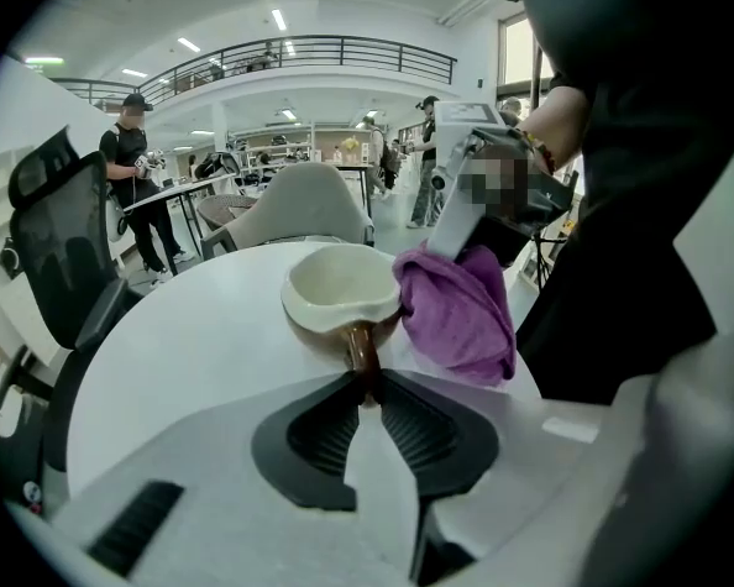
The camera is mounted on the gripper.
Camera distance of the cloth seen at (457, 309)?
Estimated at 4.6 in.
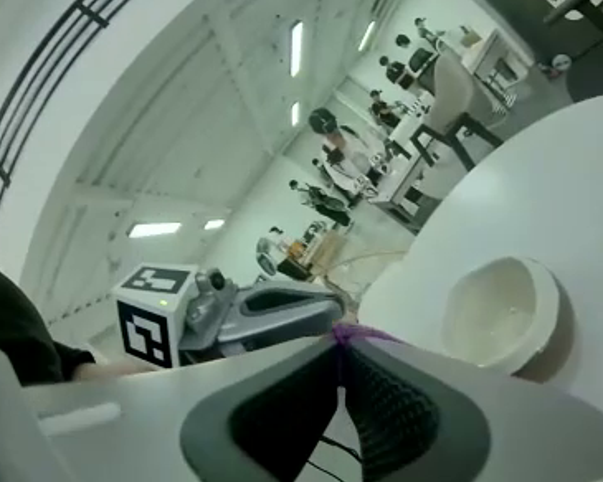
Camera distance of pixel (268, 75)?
Estimated at 130.8 in.
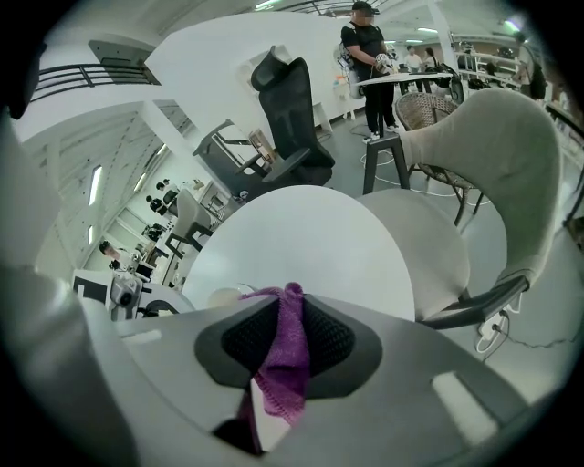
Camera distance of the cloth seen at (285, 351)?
Estimated at 3.5 in.
